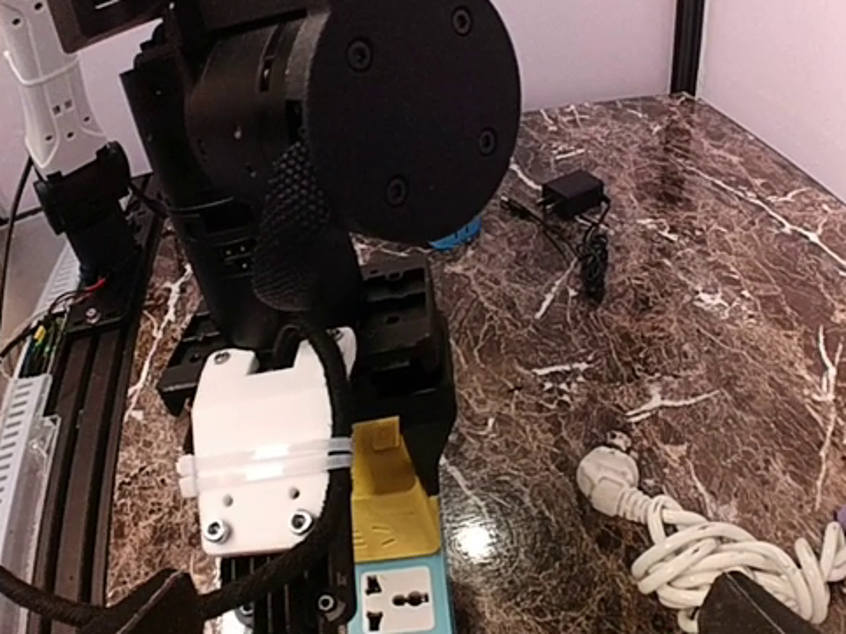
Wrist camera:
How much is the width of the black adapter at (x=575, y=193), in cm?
4.1 centimetres

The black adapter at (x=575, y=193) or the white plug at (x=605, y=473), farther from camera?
The black adapter

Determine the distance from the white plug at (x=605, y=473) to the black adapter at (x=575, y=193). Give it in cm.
29.9 centimetres

